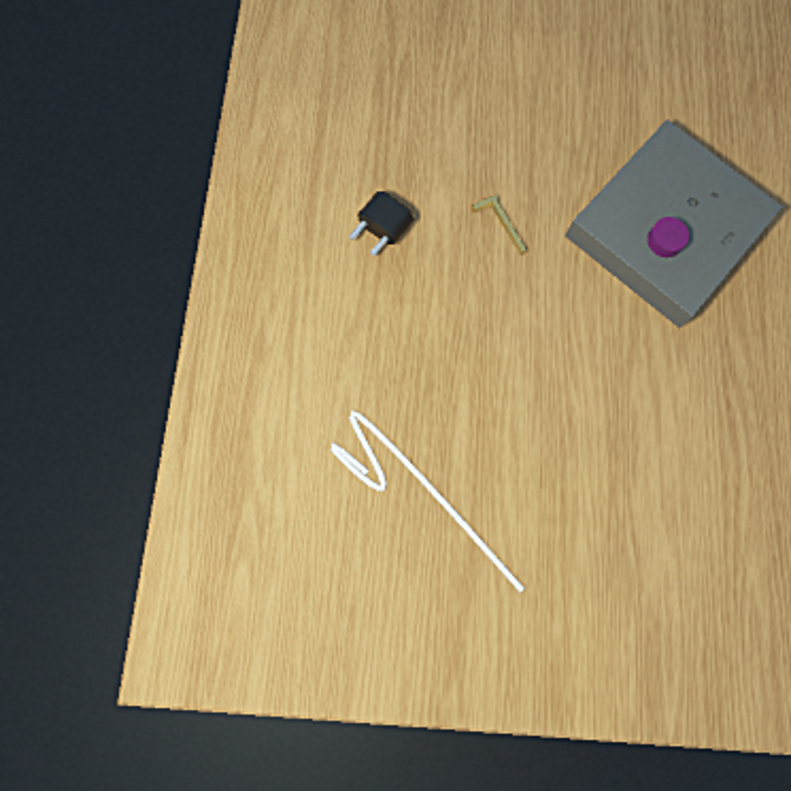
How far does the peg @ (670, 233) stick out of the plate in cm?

Approximately 1.2 cm.

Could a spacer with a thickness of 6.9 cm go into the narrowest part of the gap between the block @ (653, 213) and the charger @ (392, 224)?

Yes.

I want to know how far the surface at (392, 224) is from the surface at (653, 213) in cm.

Approximately 18.7 cm.

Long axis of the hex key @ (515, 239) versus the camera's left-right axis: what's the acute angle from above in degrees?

Approximately 63 degrees.

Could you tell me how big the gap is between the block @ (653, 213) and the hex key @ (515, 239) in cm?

Approximately 3.2 cm.

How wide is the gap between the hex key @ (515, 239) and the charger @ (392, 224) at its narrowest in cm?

Approximately 4.6 cm.

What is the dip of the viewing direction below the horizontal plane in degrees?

Approximately 75 degrees.

